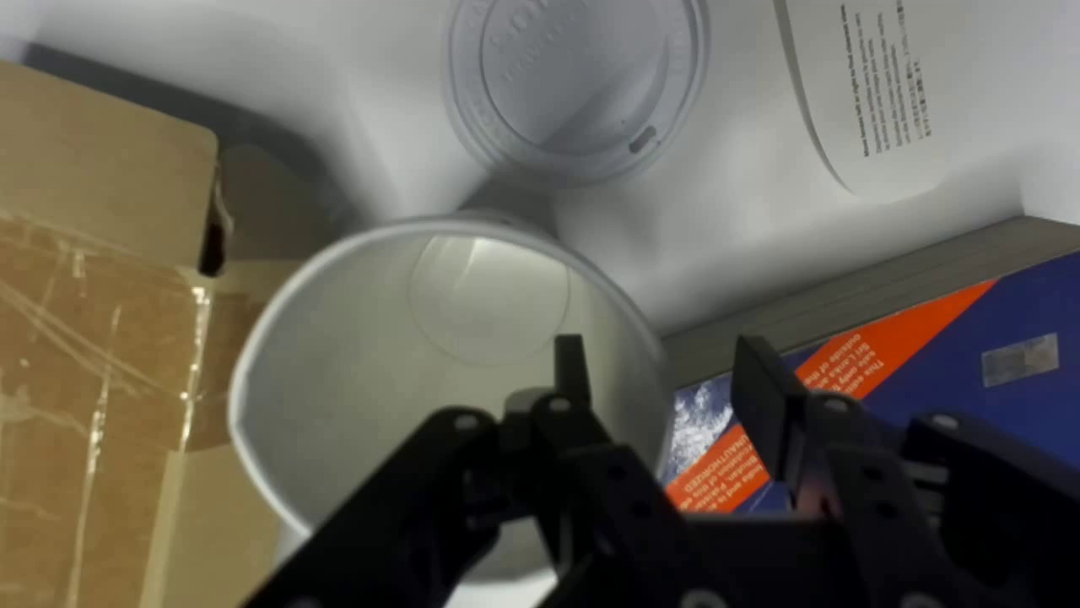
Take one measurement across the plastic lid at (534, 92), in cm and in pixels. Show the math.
Actual size ~ 8.7 cm
Opposite edges: (447, 92), (695, 92)
Apparent size = 695 - 447 = 248 px
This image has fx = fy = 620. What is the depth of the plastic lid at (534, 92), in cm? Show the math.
Distance from the camera = focal length * actual size / apparent size = 620 * 8.7 / 248 = 21.8 cm
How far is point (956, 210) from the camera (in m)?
0.237
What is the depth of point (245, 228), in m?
0.175
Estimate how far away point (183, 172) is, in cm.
17.5
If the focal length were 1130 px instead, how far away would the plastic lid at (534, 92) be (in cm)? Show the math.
Distance from the camera = focal length * actual size / apparent size = 1130 * 8.7 / 248 = 39.6 cm
